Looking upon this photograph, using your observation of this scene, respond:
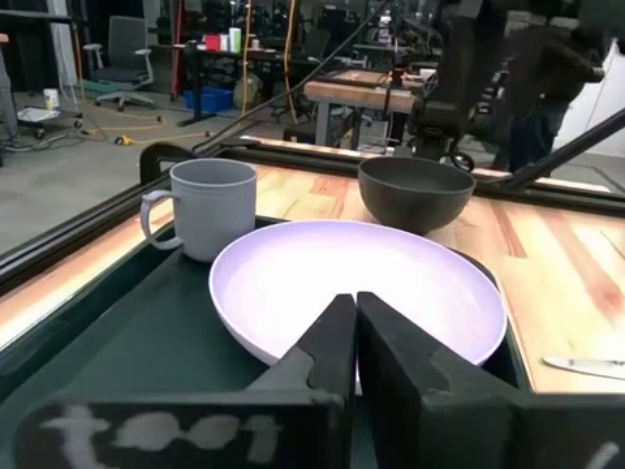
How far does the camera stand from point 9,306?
1.191 feet

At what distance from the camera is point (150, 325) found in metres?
0.353

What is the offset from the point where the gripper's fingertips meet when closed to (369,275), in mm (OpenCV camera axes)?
(47, 23, 335)

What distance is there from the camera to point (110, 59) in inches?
170.75

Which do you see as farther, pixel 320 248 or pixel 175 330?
pixel 320 248

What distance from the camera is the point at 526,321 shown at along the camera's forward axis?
0.400m

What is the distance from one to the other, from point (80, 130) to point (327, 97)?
10.128 feet

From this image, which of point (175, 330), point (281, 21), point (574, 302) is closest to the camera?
point (175, 330)

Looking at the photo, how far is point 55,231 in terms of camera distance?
46.2 centimetres

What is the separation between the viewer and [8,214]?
241.8 cm

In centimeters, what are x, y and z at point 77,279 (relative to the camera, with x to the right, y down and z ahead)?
(-22.5, 4.3, 40.6)

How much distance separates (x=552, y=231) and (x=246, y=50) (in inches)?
167.56

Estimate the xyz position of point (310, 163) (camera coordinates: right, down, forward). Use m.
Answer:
(-0.003, -0.134, 0.798)

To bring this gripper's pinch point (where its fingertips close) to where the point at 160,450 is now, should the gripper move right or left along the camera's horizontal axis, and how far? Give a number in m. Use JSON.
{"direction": "left", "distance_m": 0.025}

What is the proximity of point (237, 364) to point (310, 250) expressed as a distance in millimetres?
173

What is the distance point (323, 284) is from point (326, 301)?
0.094 feet

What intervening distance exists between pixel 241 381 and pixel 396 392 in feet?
0.832

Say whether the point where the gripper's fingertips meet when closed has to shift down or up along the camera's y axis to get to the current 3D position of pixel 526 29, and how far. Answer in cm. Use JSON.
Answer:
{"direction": "up", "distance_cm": 17.7}

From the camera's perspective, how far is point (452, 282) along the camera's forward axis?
0.421m

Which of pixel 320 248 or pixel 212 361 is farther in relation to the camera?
pixel 320 248

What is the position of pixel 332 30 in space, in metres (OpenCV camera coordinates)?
(0.202, -2.020, 4.178)

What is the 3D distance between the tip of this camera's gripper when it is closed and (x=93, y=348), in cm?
29.0

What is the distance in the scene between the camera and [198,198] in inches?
15.89

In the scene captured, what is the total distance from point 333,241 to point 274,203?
17.9 cm

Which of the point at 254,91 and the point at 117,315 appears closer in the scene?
the point at 117,315

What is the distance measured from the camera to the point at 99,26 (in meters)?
4.463

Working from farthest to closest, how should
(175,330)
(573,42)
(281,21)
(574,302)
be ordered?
(281,21)
(574,302)
(175,330)
(573,42)
